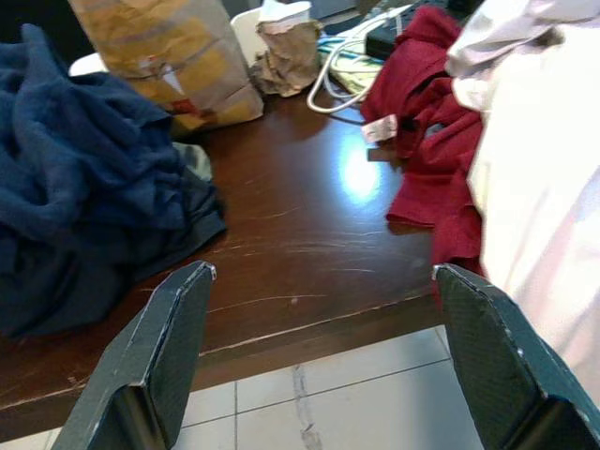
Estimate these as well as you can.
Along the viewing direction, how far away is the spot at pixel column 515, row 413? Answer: about 0.072 metres
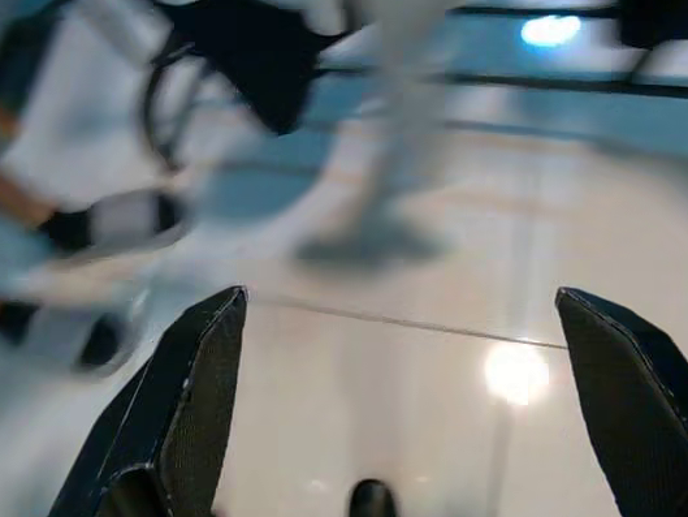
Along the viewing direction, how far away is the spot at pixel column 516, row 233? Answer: about 0.780 metres
